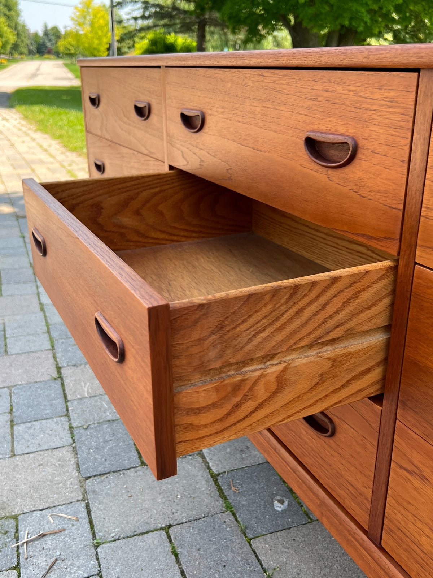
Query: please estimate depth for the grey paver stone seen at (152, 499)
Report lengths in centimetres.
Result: around 131.5 cm
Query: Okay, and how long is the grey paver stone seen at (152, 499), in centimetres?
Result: around 20.2 cm
